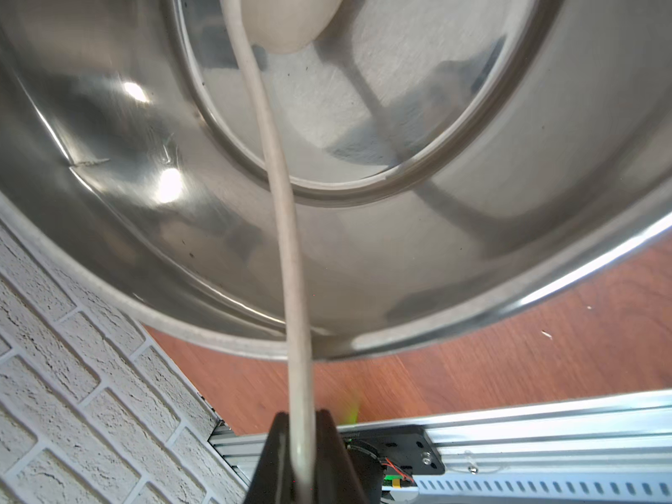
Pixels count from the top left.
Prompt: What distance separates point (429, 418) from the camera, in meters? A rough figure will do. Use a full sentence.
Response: Point (429, 418) has a depth from the camera of 0.33 meters.

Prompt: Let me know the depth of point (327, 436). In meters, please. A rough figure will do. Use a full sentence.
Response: The depth of point (327, 436) is 0.08 meters.

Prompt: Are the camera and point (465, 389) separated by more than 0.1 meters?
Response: Yep.

